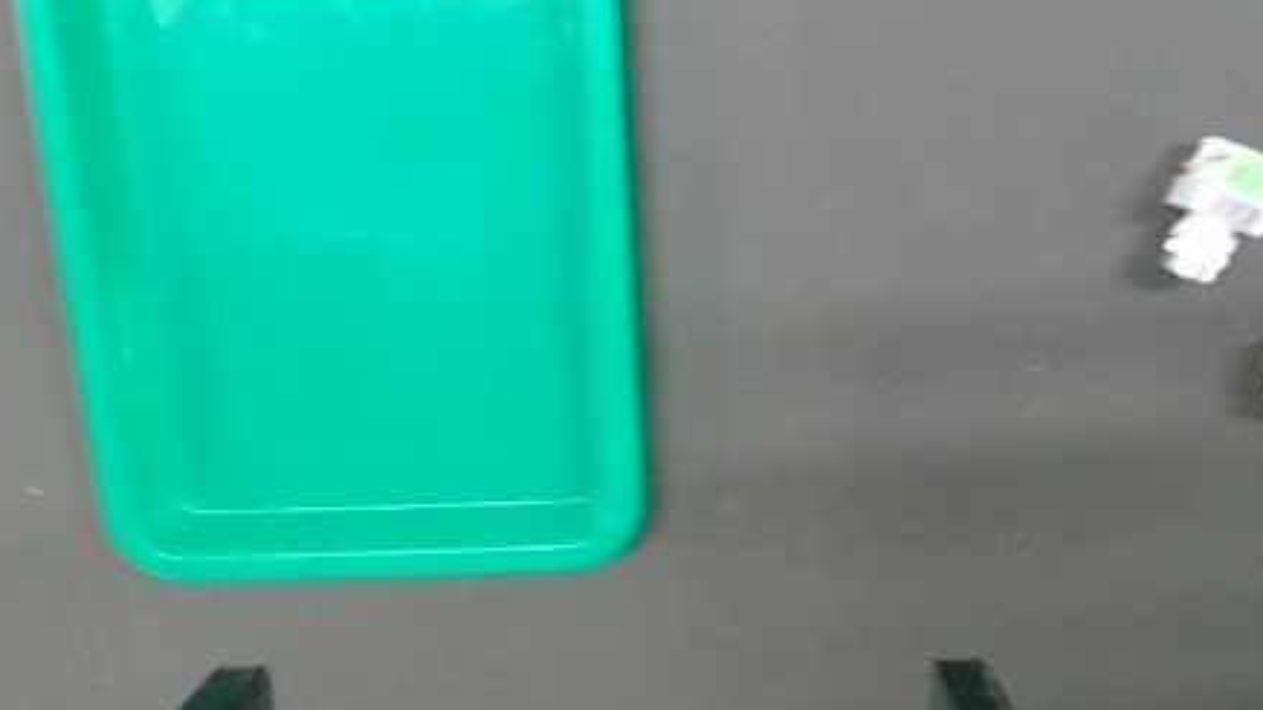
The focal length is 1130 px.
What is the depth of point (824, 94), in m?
0.524
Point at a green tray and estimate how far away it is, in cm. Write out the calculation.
Position in the image: (325, 82)
Endpoints: (54, 233), (626, 202)
Span in the image = √((626 - 54)² + (233 - 202)²) = 573 px
True span ≈ 26.5 cm
Distance from the camera = focal length × true span / span in the image = 1130 × 26.5 / 573 = 52.3 cm
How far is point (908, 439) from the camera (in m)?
0.562
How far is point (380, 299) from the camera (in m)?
0.548
